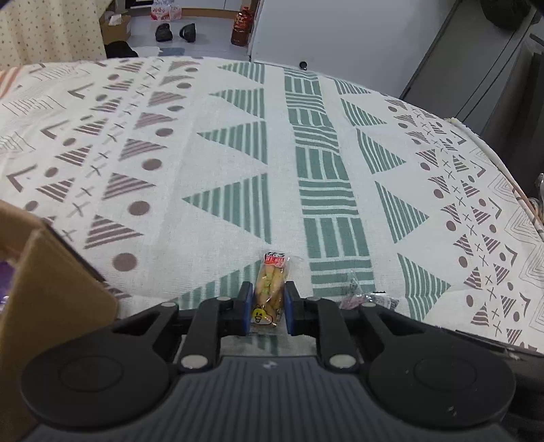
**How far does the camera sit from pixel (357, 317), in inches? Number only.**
3.6

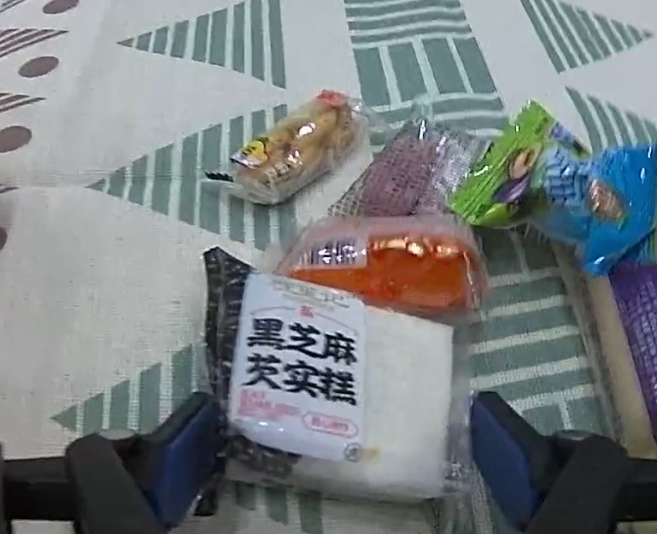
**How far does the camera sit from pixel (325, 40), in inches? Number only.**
10.1

